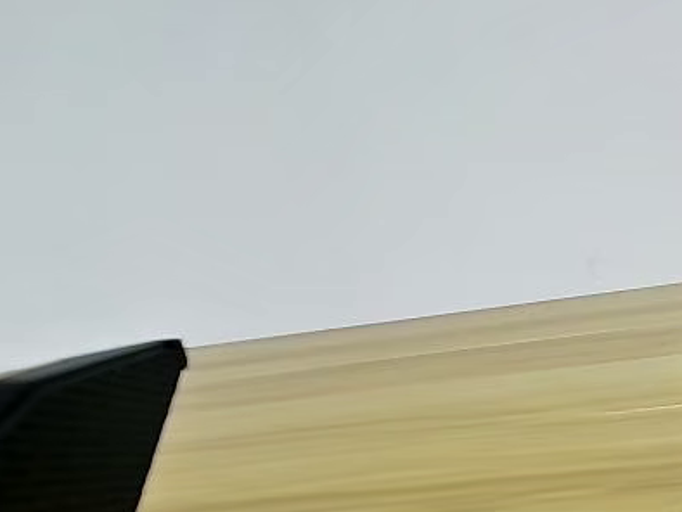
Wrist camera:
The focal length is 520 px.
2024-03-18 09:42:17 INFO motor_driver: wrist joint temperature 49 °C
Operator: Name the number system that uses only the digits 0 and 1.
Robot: Binary
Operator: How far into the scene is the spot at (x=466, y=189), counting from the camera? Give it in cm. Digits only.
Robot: 59.5
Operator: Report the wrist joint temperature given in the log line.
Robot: The wrist joint temperature is 49 °C.
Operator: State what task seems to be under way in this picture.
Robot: No clear task can be made out, as nothing is being held or handled in view.
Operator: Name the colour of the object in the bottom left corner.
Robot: The object in the bottom left corner is black.
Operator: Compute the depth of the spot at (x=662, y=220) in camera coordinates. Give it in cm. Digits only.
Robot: 55.9
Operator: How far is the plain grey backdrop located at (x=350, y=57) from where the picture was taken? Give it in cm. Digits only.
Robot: 59.6
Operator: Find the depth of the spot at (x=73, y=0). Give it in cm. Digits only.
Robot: 62.0
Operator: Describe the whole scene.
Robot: A plain, pale grey area fills the upper part of the view. Below it is a yellowish-tan surface with streaks like wood grain, its edge sloping up to the right. A dark, angular object with fine ridges juts in at the lower left.
